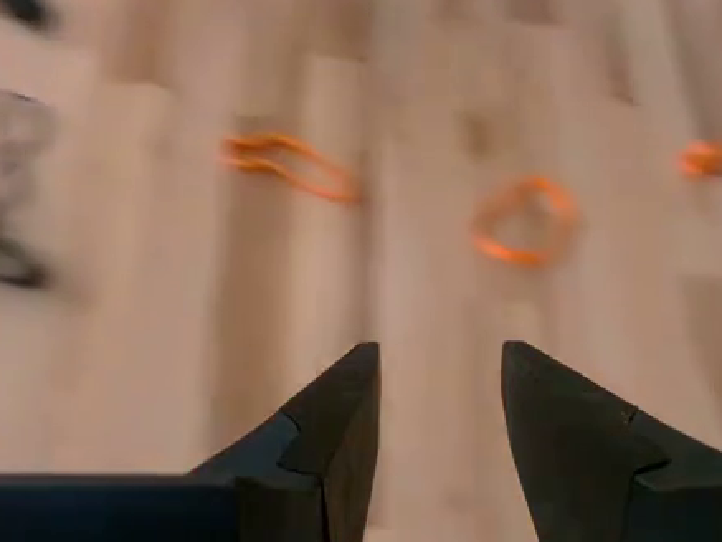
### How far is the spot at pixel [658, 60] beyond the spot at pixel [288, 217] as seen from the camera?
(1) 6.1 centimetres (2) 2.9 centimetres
(1) 6.1 centimetres

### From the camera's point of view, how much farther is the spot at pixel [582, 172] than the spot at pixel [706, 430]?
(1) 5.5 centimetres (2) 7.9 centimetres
(1) 5.5 centimetres

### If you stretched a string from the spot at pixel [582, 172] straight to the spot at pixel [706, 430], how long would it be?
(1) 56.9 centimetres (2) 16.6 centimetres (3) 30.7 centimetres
(2) 16.6 centimetres

